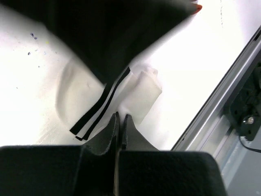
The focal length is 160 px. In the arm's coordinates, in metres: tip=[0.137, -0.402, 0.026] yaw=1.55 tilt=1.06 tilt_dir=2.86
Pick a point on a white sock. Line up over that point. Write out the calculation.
White sock: pixel (136, 91)
Where the gripper would land: (117, 118)
Error right in the image ~ 0.013 m
Error up in the image ~ 0.025 m
Image right, in the arm's axes = (cos(yaw), sin(yaw)) = (cos(1.55), sin(1.55)) = (0.021, 1.000)
Image up, in the arm's axes = (-sin(yaw), cos(yaw)) = (-1.000, 0.021)
Move = error right * image right + error up * image up = 0.013 * (0.021, 1.000) + 0.025 * (-1.000, 0.021) = (-0.025, 0.014) m
Goal = tip + move = (0.137, -0.402) + (-0.025, 0.014) = (0.112, -0.388) m
Length of the move = sqrt((-0.025)**2 + 0.014**2) = 0.029 m
Lined up before the move (within 0.02 m)? 0.029 >= 0.02, so no
